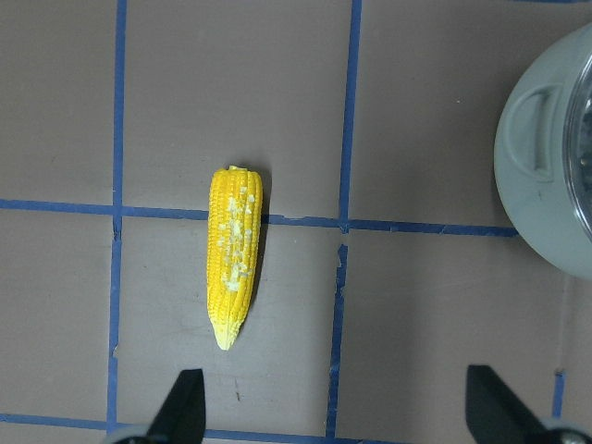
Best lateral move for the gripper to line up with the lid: right.
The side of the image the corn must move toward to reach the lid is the right.
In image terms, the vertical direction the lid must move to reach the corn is down.
